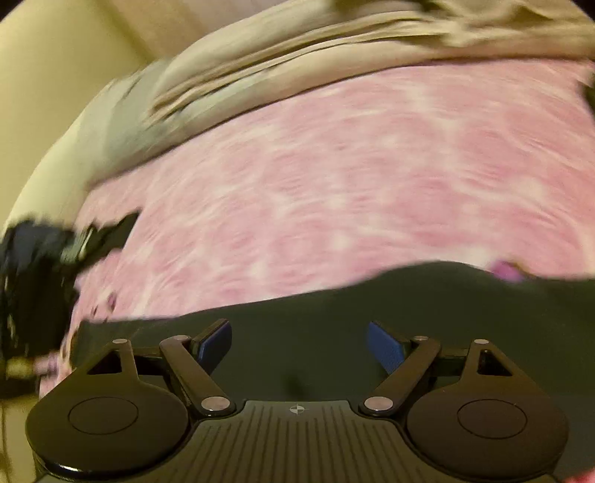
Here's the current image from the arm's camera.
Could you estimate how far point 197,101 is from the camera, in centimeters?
Approx. 55.7 cm
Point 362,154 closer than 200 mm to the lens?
No
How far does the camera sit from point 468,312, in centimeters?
Approx. 20.2 cm
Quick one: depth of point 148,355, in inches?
Approx. 3.2 in
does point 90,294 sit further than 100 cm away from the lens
No
